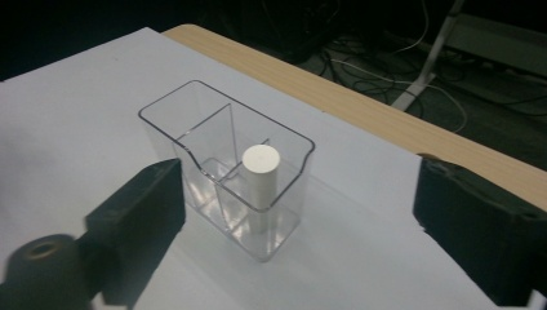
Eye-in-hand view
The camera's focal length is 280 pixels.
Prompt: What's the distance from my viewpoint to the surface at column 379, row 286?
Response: Somewhere near 22.7 cm.

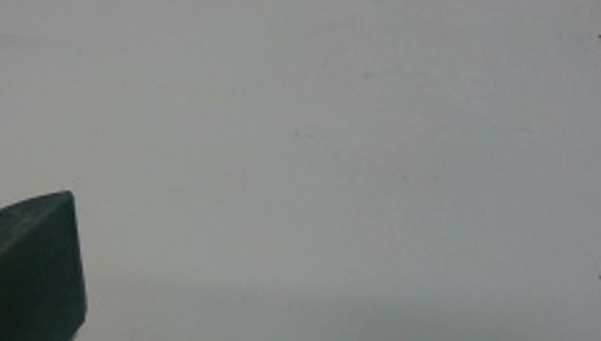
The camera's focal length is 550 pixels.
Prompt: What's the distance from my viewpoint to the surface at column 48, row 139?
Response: Somewhere near 24.9 cm.

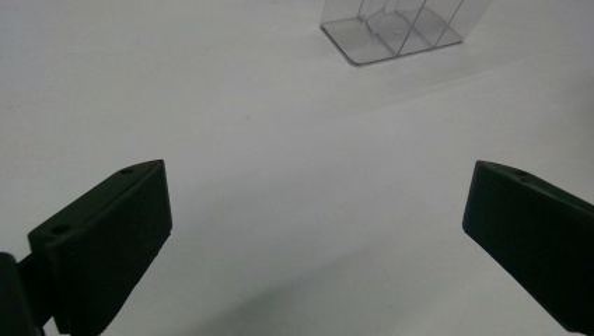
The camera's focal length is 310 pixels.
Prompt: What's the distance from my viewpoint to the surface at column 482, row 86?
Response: Somewhere near 24.9 cm.

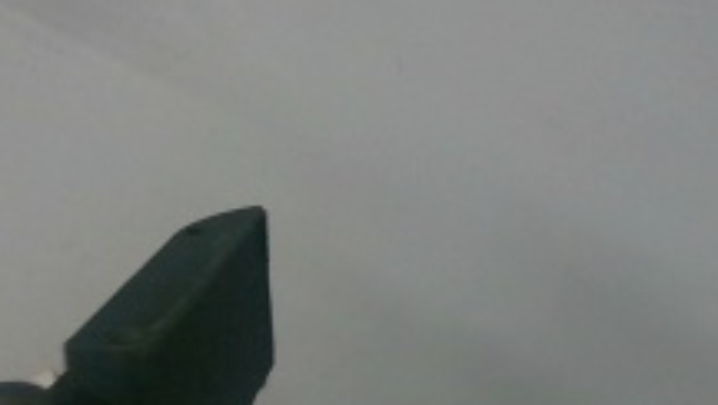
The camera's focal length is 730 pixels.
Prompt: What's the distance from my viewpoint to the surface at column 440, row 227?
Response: Somewhere near 18.8 cm.

